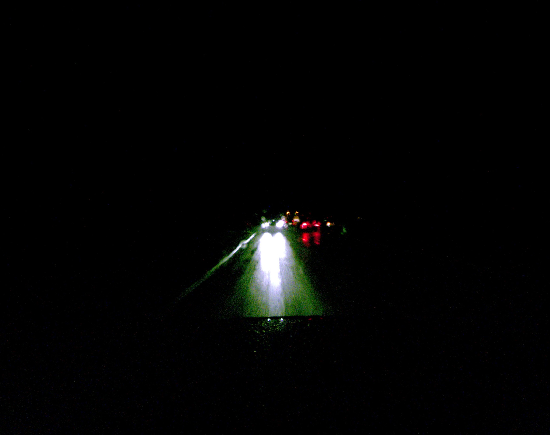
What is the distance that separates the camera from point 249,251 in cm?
983

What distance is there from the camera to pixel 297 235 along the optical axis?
1821cm

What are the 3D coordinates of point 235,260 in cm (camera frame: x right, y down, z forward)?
(-164, 163, 777)

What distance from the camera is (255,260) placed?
25.4ft

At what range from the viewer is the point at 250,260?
777 cm

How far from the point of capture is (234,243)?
12.0 metres

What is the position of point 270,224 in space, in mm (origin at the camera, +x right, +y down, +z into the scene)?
(-743, 602, 23518)

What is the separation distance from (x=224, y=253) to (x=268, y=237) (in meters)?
8.33

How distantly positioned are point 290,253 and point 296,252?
1.12 ft

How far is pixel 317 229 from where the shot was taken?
19290mm

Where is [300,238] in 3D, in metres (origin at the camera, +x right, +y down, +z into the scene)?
(1.89, 1.50, 15.23)

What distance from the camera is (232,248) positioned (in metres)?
10.2

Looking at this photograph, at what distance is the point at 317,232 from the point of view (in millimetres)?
21493

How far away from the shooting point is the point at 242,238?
14.5 m
